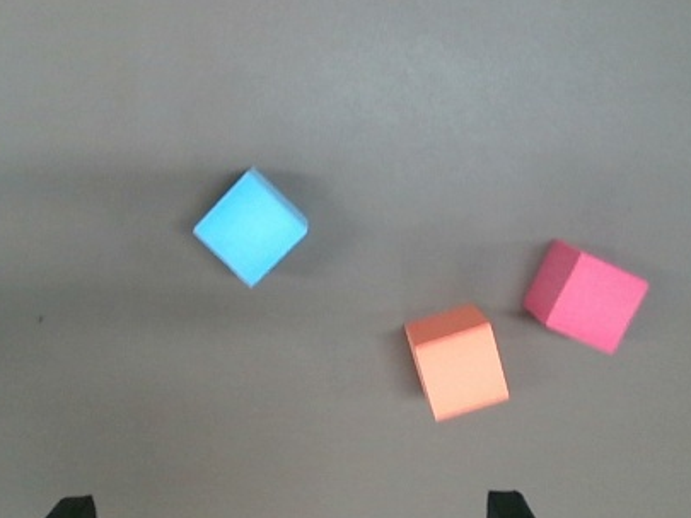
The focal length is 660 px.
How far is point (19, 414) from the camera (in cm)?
55.6
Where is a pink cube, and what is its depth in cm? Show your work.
Pixel: (589, 300)
Opposite edges: (536, 275), (630, 320)
Size in the image = √((630 − 536)² + (320 − 275)²) = 104 px
Real size ≈ 7.8 cm
Distance from the camera = focal length × real size / size in the image = 660 × 7.8 / 104 = 49.5 cm
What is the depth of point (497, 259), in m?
0.547
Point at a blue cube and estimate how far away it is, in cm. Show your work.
Pixel: (251, 229)
Opposite edges: (220, 259), (283, 196)
Size in the image = √((283 − 220)² + (259 − 196)²) = 89 px
Real size ≈ 6.4 cm
Distance from the camera = focal length × real size / size in the image = 660 × 6.4 / 89 = 47.5 cm
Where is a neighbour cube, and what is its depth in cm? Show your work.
Pixel: (452, 343)
Opposite edges: (443, 313), (473, 409)
Size in the image = √((473 − 443)² + (409 − 313)²) = 101 px
Real size ≈ 7.9 cm
Distance from the camera = focal length × real size / size in the image = 660 × 7.9 / 101 = 51.6 cm
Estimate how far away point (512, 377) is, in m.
0.569
